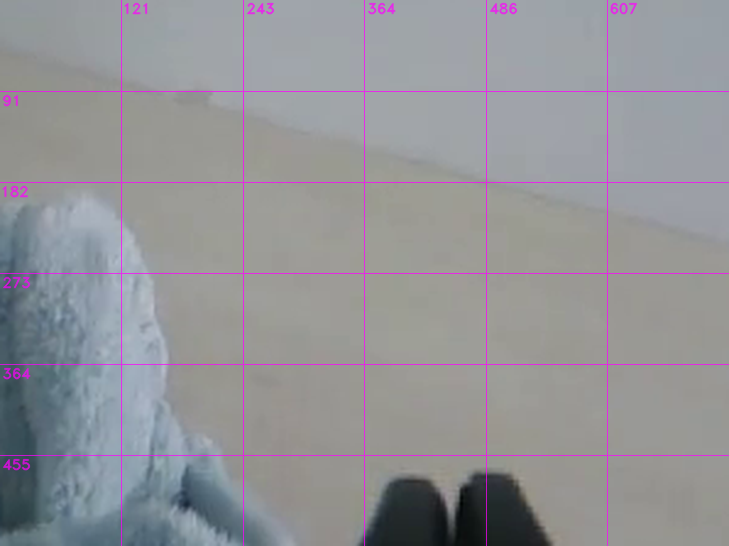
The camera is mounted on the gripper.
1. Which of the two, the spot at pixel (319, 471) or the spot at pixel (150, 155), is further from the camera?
The spot at pixel (150, 155)
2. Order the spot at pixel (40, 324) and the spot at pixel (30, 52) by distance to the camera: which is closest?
The spot at pixel (40, 324)
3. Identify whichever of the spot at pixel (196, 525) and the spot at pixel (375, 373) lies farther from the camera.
The spot at pixel (375, 373)
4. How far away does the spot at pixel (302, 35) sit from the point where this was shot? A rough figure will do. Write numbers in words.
Six hundred seventy-two millimetres
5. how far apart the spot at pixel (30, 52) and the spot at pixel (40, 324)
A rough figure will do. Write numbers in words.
Four hundred forty-one millimetres
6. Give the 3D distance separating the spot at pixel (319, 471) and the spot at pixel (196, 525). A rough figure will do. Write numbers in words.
Two hundred millimetres
